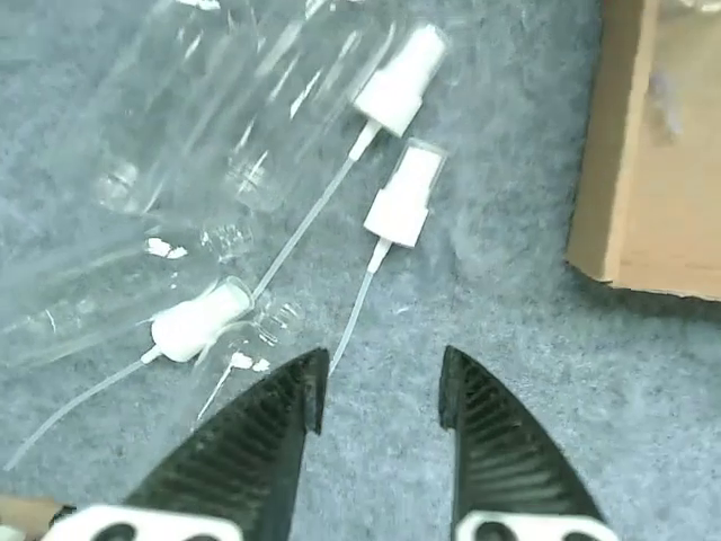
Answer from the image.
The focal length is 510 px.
Input: Point (68, 134) — depth? Report lengths in cm. Round it.
Output: 22 centimetres
Input: How far is point (52, 194) from me, looking through this camera? Report lengths in cm. Round it.
Output: 23 centimetres
Input: How far does the camera sit from point (619, 517)? Report lengths in cm. Round it.
Output: 25 centimetres
Input: Give the depth of point (28, 43) relative to the camera. Report lengths in cm. Round it.
Output: 21 centimetres
Input: Taking 18 centimetres as the threshold, is point (490, 405) beyond it from the camera?
Output: nope
Input: How far from the camera would you say point (475, 50) is? Report lengths in cm. Round it.
Output: 20 centimetres
